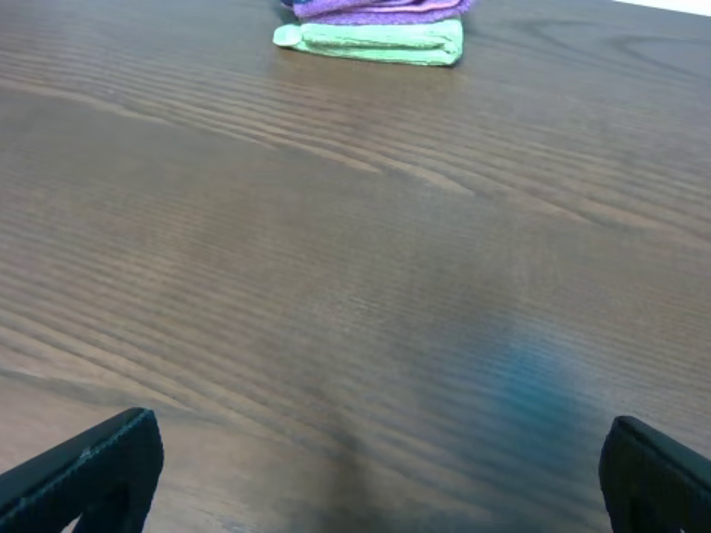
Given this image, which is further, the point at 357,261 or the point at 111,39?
the point at 111,39

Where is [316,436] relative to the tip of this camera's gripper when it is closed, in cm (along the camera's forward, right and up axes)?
(11.4, -2.0, -3.9)

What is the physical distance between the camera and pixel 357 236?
28.1 centimetres

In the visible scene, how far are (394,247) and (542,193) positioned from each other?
0.356ft

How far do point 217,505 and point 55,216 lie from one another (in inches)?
7.92

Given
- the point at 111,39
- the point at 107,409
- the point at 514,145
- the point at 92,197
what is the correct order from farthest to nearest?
the point at 111,39, the point at 514,145, the point at 92,197, the point at 107,409

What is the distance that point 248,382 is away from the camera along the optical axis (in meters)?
0.225

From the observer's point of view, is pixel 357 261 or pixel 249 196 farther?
pixel 249 196

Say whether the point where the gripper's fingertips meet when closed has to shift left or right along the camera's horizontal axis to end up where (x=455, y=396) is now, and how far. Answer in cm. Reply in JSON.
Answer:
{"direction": "right", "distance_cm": 4.2}

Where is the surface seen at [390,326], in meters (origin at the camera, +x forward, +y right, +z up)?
(0.243, 0.018, -0.030)

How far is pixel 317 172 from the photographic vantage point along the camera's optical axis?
0.317 metres

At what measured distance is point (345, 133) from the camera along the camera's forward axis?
34.2cm

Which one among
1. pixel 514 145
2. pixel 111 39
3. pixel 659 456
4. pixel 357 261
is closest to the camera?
pixel 659 456

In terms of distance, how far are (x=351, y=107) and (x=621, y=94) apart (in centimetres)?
21.9

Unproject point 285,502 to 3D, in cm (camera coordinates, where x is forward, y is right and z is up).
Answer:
(19.3, -2.8, -9.4)

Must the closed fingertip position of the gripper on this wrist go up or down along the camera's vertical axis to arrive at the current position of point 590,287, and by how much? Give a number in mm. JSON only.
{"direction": "up", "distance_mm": 22}

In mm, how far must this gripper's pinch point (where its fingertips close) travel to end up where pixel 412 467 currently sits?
118

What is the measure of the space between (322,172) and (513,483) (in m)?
0.213

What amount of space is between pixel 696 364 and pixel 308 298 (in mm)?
197

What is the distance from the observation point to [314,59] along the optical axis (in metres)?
0.407

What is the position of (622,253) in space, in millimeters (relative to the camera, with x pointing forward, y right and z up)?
(271, 155, 7)

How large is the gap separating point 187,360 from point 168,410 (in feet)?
0.082

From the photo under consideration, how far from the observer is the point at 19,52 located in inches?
16.21

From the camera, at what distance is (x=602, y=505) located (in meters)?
0.188

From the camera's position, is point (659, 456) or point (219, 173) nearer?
point (659, 456)

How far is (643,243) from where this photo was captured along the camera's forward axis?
0.276 meters

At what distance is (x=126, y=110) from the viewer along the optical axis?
14.20 inches
